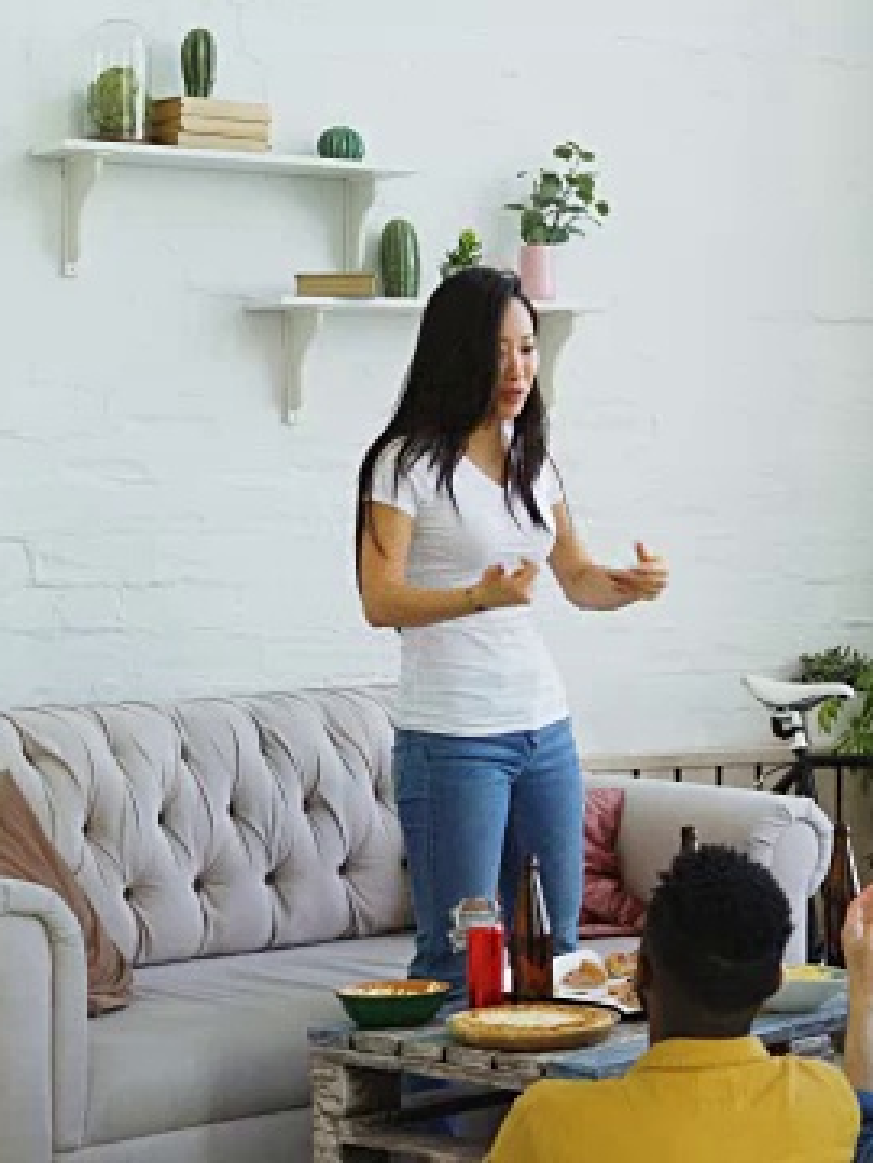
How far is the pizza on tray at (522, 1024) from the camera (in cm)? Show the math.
Endpoints: (447, 1029), (618, 1022)
Real size: about 22.1 cm
Size in the image = sqrt((618 - 447)^2 + (1029 - 1022)^2) = 171 px
Focal length: about 2900 px
Distance from the camera = focal length * real size / size in the image = 2900 * 22.1 / 171 = 374.8 cm
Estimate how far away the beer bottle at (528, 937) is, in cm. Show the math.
Endpoints: (526, 855), (534, 1001)
Real size: about 20.0 cm
Size in the image = sqrt((534 - 526)^2 + (1001 - 855)^2) = 146 px
Distance from the camera = focal length * real size / size in the image = 2900 * 20.0 / 146 = 397.3 cm
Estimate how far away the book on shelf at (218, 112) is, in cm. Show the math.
Endpoints: (150, 108), (270, 111)
Real size: about 21.6 cm
Size in the image = sqrt((270 - 150)^2 + (111 - 108)^2) = 120 px
Distance from the camera = focal length * real size / size in the image = 2900 * 21.6 / 120 = 522.0 cm
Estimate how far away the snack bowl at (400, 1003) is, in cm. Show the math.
Endpoints: (338, 1002), (451, 996)
Real size: about 15.1 cm
Size in the image = sqrt((451 - 338)^2 + (1002 - 996)^2) = 113 px
Distance from the camera = focal length * real size / size in the image = 2900 * 15.1 / 113 = 387.5 cm
